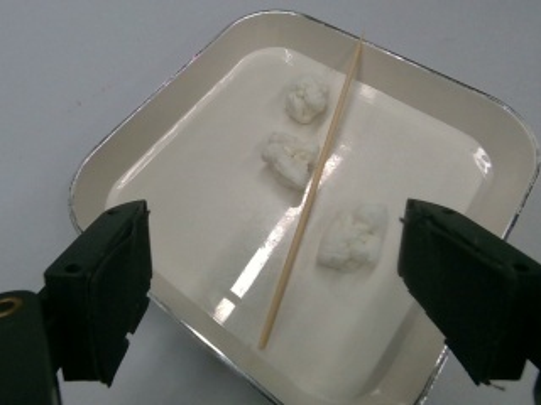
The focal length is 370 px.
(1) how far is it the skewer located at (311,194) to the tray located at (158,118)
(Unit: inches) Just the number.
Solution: 3.1
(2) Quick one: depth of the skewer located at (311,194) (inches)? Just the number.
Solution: 6.3
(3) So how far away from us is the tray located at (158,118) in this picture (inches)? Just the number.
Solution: 6.6
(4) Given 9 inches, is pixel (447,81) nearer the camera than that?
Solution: Yes
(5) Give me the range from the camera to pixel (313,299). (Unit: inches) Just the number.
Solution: 5.6
